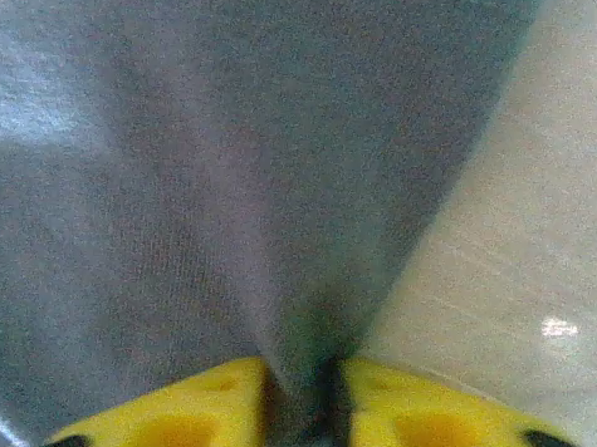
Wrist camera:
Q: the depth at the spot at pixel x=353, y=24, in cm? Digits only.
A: 6
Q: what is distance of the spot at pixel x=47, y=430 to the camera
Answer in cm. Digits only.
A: 11
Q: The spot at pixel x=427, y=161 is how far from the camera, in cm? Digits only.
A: 7
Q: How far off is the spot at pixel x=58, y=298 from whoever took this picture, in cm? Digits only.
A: 10
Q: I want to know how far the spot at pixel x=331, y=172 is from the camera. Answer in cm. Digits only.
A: 7
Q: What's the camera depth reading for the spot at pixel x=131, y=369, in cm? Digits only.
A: 10
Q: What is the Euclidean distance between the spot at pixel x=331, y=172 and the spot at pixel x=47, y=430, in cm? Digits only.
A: 9
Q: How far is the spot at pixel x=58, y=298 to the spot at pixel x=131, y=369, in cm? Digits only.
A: 2
